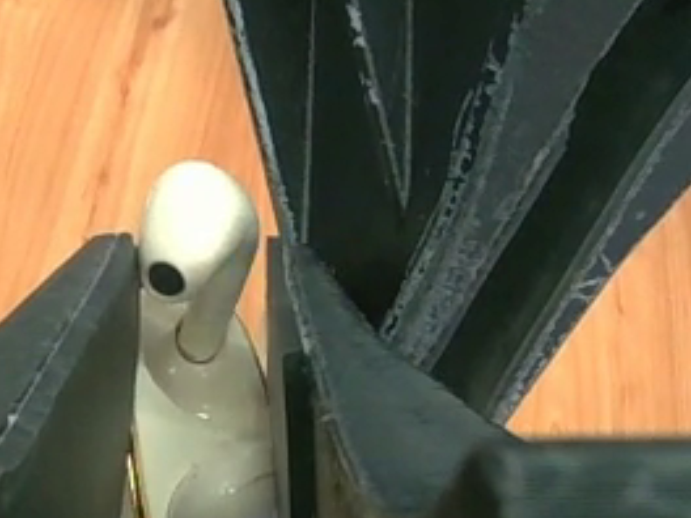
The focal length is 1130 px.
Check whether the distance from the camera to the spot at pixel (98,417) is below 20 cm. yes
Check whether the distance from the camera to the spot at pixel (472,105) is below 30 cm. yes
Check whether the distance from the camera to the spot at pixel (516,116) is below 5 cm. no
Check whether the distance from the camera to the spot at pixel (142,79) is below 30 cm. no
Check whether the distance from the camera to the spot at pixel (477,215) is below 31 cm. yes
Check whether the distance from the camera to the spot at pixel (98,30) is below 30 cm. no
